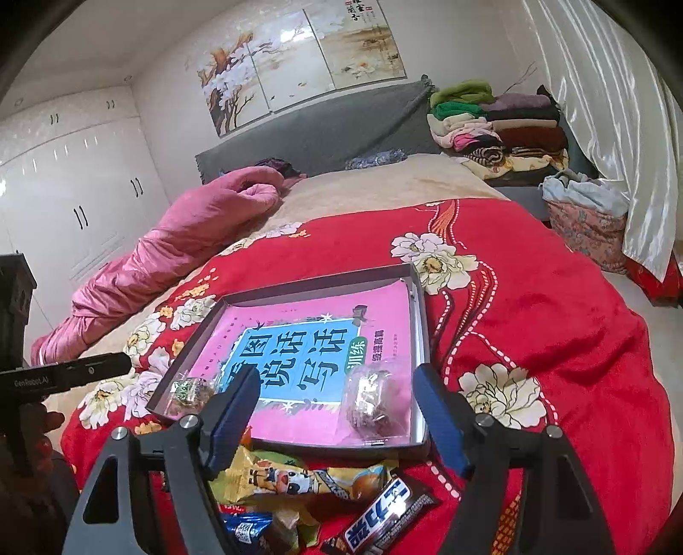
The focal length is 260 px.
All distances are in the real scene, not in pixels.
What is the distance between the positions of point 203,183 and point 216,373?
8.184ft

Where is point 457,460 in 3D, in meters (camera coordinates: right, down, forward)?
(0.037, 0.050, 0.064)

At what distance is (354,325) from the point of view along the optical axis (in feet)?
0.969

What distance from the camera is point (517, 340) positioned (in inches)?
7.79

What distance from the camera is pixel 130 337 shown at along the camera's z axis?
0.406 metres

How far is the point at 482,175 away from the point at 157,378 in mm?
1619

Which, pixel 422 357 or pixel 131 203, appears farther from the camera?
pixel 131 203

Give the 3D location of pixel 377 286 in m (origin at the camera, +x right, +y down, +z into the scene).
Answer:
(0.048, -0.015, 0.331)

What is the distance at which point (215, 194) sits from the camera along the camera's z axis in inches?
30.95

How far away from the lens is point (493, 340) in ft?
0.686

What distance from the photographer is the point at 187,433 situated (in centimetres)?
6.4

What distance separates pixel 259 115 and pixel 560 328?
2568mm

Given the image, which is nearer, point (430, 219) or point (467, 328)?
point (467, 328)

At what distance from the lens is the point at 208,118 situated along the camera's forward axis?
1.893 meters

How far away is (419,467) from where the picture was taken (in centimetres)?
14.7

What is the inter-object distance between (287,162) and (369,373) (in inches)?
83.99

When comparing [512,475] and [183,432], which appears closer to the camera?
[183,432]
